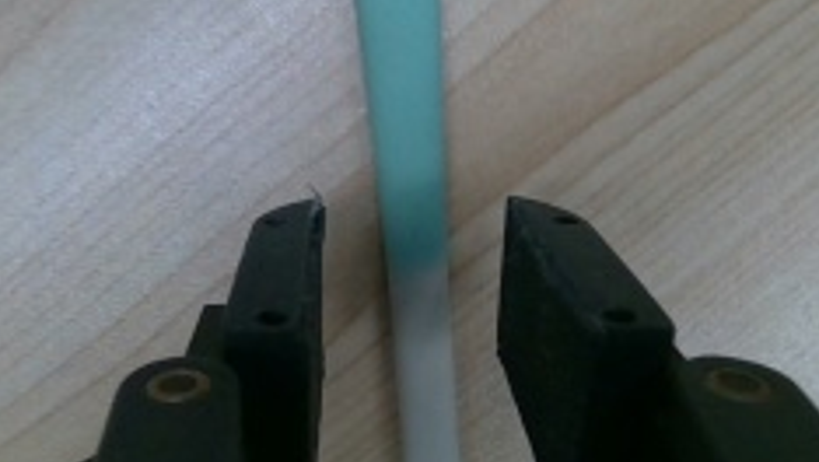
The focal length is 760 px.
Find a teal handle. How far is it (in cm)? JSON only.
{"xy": [404, 64], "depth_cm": 11.3}
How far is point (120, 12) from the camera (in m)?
0.118
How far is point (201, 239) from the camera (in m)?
0.122
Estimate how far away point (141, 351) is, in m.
0.125
